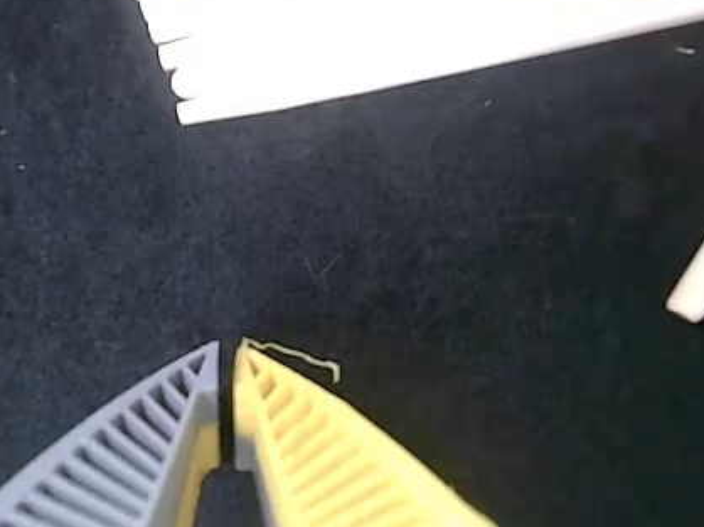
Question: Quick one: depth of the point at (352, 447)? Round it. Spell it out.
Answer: Eleven centimetres

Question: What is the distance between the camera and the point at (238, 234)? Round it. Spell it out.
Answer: Thirteen centimetres

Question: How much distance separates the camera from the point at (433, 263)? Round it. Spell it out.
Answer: Thirteen centimetres

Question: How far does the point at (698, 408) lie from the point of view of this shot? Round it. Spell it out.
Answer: Thirteen centimetres

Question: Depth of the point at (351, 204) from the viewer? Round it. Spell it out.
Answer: Thirteen centimetres

